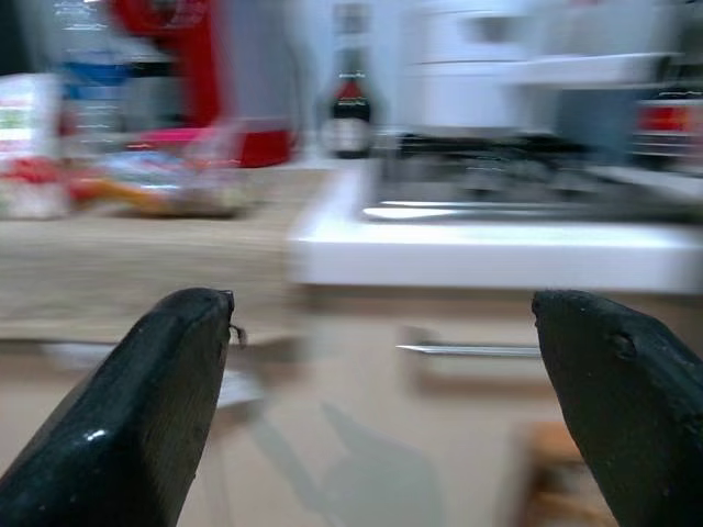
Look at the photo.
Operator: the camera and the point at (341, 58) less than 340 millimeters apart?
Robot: Nope.
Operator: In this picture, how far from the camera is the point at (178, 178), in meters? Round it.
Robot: Roughly 0.39 meters.
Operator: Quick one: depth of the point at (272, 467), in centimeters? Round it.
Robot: Roughly 43 centimeters.
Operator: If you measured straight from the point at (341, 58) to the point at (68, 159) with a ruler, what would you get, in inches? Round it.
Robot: Roughly 19 inches.
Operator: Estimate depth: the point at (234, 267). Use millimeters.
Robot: Roughly 336 millimeters.
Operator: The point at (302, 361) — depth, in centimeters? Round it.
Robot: Roughly 38 centimeters.
